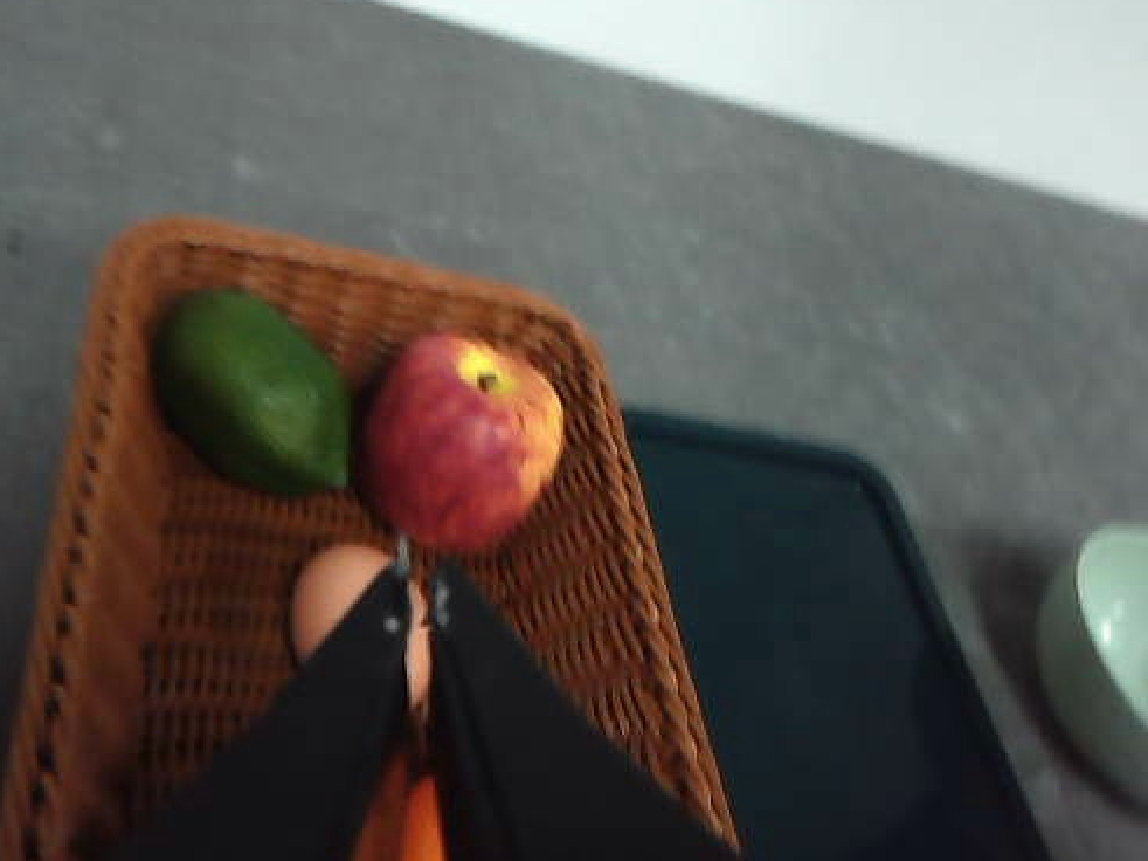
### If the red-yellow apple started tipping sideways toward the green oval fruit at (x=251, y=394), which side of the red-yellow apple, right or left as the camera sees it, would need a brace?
left

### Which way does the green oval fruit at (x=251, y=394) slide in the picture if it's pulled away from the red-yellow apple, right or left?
left

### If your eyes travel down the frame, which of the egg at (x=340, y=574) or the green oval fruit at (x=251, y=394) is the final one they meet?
the egg

